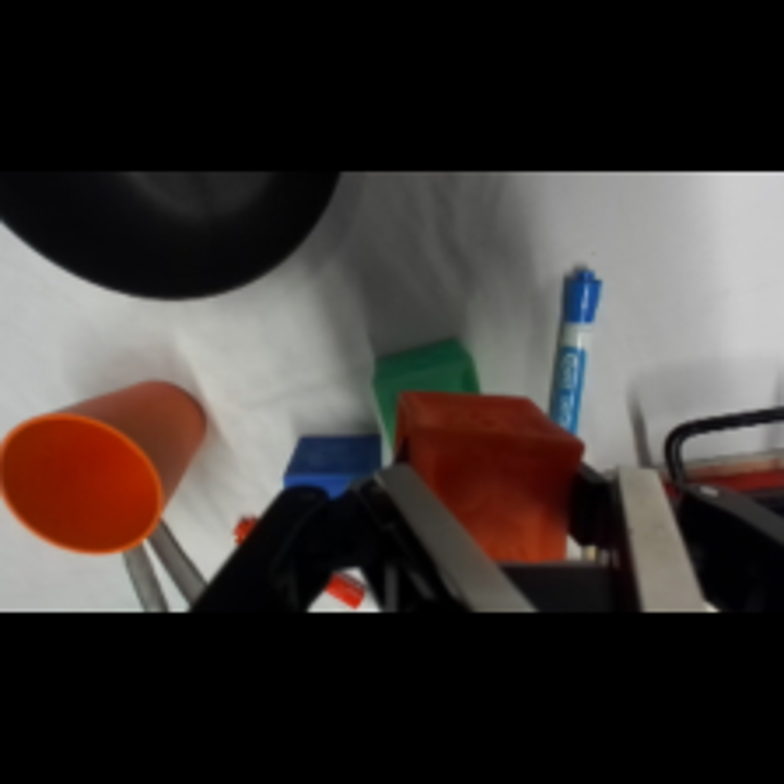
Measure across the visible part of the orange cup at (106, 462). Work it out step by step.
True span ≈ 7.8 cm
Edges: (86, 402), (135, 548)
Span in the image = √((135 - 86)² + (548 - 402)²) = 154 px
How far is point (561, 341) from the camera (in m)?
0.257
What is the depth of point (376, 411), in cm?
28.0
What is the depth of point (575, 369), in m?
0.254
